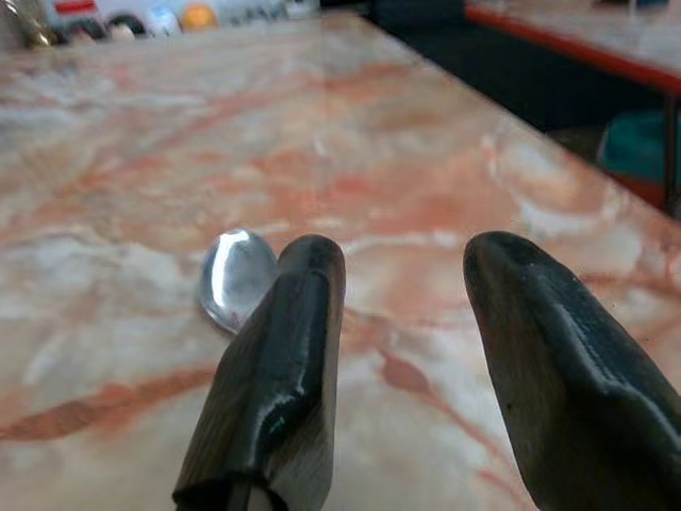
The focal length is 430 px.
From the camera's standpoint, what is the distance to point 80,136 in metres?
0.381

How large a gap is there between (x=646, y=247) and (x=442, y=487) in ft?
0.527

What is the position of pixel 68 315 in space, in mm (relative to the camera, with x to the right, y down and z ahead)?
(-129, 31, 206)

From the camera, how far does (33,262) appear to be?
0.792 ft

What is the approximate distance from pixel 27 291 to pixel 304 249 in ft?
0.677

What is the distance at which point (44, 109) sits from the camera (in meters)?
0.450

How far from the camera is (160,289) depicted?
0.215 meters

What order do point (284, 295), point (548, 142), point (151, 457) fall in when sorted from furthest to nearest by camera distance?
point (548, 142), point (151, 457), point (284, 295)

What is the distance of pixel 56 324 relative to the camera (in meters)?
0.202

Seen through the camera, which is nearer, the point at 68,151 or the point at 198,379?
the point at 198,379

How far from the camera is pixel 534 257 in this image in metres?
0.078

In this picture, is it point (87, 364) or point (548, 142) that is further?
point (548, 142)

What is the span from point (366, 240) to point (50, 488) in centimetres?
16.6

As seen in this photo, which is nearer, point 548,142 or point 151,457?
point 151,457

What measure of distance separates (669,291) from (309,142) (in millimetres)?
245

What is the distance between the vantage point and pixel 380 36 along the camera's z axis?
23.40 inches

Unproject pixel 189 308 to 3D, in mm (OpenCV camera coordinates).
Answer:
(-70, 27, 202)

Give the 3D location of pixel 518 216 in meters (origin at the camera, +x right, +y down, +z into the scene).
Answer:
(0.100, -0.019, 0.238)

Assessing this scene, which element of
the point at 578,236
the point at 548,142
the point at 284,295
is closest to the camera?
the point at 284,295

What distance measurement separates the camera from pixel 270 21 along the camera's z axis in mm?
842

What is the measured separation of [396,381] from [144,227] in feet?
0.598

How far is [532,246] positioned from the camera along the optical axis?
0.085 metres

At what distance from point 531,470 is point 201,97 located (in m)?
0.448
